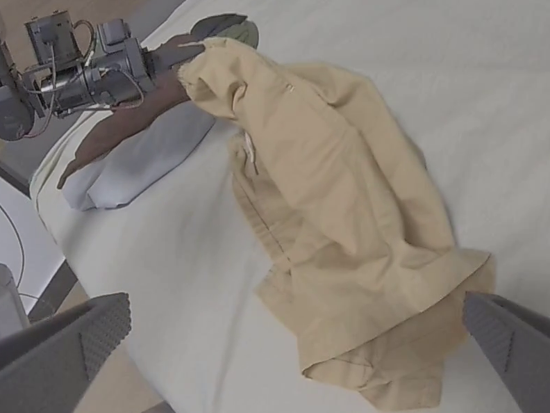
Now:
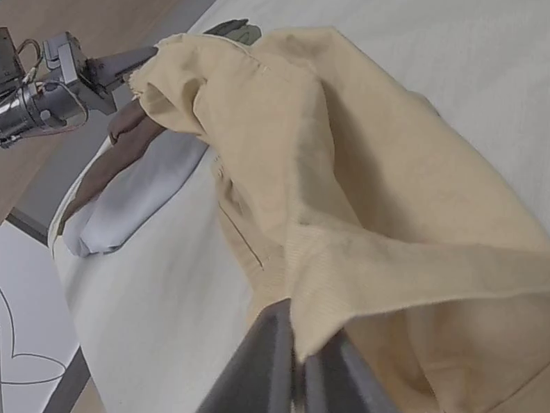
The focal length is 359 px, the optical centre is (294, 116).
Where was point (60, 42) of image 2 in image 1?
[120, 31]
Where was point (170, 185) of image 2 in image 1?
[176, 155]
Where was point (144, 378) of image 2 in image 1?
[166, 310]
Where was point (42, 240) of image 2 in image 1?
[23, 189]
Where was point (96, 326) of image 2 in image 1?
[107, 270]
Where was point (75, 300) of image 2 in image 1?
[78, 248]
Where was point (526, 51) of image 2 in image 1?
[467, 106]
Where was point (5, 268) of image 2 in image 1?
out of view
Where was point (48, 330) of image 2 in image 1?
[16, 275]
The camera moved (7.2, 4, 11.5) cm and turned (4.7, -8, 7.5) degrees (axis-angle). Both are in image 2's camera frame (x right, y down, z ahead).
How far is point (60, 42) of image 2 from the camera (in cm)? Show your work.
In image 1: (120, 31)
Lens distortion: too large to triangulate
Depth by eye ~ 32.6 cm
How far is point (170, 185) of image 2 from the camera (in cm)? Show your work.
In image 1: (176, 155)
Lens distortion: small
Without the rotation = (176, 155) rotated by (-4.7, 8, -7.5) degrees = (236, 195)
Shift in x = 236 - 170 = 66 px
Pixels from centre = 236 - 294 = -58 px
Depth = (focal length * move right - pixels from centre * move ahead) / shift = (359 * 7.2 - (-58) * 11.5) / 66 = (2584.8 - (-667)) / 66 = 3251.8 / 66 = 49.3 cm
